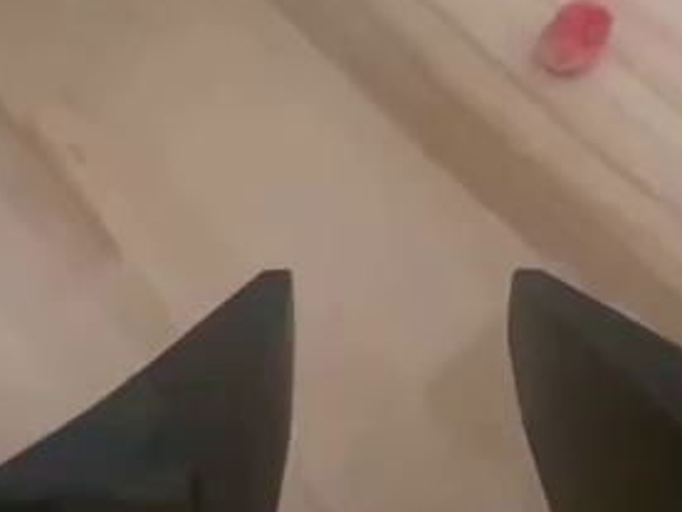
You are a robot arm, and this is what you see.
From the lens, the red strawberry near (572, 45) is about 31.7 centimeters away.
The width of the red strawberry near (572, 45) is 2.5 centimeters.
